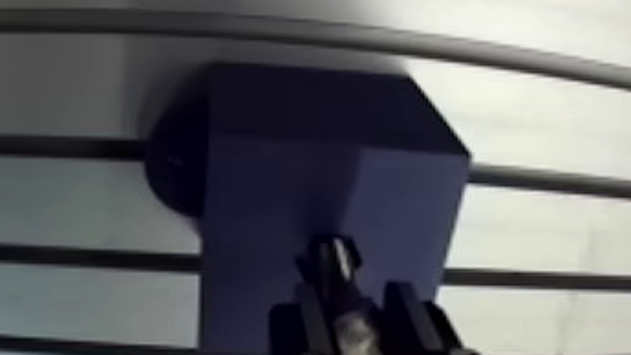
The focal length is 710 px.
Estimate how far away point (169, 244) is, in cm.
28.6
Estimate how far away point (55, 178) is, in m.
0.27
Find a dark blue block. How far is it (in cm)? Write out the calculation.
Position in the image: (339, 156)
Endpoints: (204, 210), (454, 217)
Span in the image = sqrt((454 - 204)**2 + (217 - 210)**2) = 250 px
Actual span ~ 7.3 cm
Depth = focal length * actual span / span in the image = 710 * 7.3 / 250 = 20.7 cm
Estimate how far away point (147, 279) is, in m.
0.29
